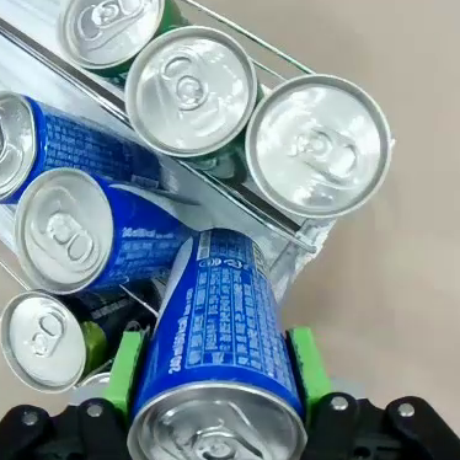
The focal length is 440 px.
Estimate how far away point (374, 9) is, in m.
0.283
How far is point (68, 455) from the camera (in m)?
0.097
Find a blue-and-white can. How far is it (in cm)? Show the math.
Pixel: (90, 231)
Edges: (91, 289), (119, 182)
Size in the image = √((119 − 91)² + (289 − 182)²) = 111 px
Real size ≈ 4.5 cm
Depth = focal length × real size ÷ size in the image = 440 × 4.5 ÷ 111 = 17.8 cm
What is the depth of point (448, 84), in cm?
27.3
